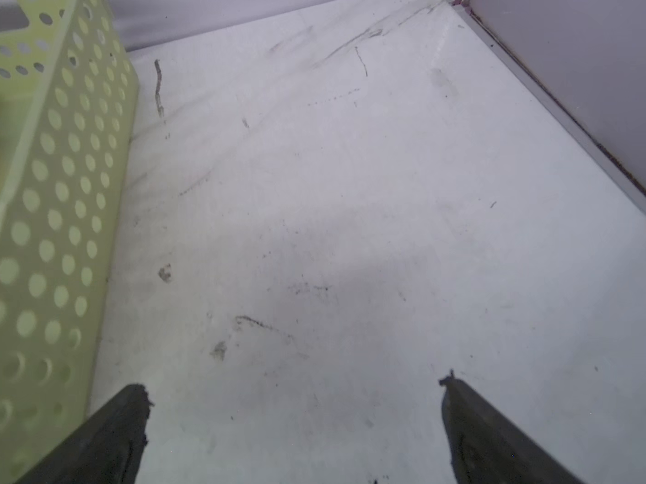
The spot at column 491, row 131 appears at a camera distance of 23.3 cm.
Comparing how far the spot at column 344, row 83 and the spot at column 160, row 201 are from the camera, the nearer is the spot at column 160, row 201.
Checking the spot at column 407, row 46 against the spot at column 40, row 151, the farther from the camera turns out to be the spot at column 407, row 46.
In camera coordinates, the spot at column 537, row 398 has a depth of 16.2 cm.
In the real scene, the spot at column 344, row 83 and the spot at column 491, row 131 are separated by 11.5 cm, point to point.
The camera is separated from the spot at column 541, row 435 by 15.6 cm.
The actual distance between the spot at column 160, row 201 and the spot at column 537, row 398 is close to 23.1 cm.
